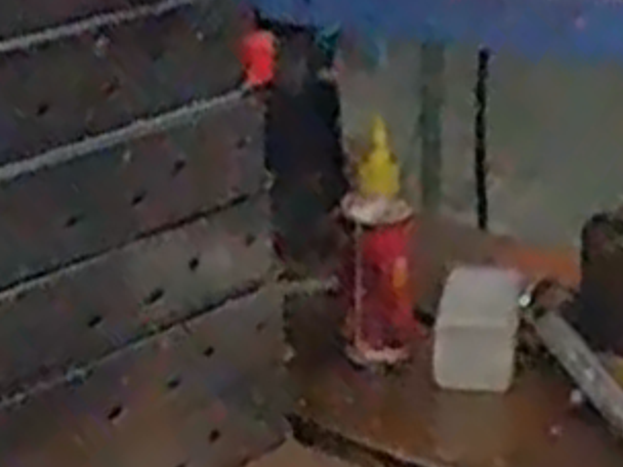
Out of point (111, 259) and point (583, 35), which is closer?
point (111, 259)

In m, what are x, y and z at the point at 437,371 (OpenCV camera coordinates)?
(0.067, 0.074, 0.800)

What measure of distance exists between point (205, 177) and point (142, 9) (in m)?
0.092

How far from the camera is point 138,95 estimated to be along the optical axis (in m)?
0.601

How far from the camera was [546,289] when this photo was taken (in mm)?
852

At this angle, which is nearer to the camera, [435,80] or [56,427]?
[56,427]

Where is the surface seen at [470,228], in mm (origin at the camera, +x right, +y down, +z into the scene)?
(88, -3, 832)

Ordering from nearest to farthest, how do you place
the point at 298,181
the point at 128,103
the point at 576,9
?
the point at 128,103 < the point at 576,9 < the point at 298,181

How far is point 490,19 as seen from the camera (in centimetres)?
80.2

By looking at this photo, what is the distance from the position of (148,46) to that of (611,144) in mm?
330

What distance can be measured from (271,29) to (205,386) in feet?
0.903

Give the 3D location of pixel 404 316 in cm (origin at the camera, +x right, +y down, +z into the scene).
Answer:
(5.2, 4.7, 83.2)

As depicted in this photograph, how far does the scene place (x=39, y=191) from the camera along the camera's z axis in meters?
0.572

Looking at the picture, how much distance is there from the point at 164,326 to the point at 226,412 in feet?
0.219

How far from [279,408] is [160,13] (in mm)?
223

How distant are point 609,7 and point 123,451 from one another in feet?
1.193

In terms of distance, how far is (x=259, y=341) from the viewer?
2.295 ft

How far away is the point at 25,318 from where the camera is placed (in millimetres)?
582

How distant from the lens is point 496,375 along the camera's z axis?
31.27 inches

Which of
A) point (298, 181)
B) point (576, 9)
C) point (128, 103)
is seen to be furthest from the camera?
point (298, 181)

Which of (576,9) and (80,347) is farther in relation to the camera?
(576,9)

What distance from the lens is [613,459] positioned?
2.424 feet

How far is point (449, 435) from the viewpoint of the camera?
2.615 feet
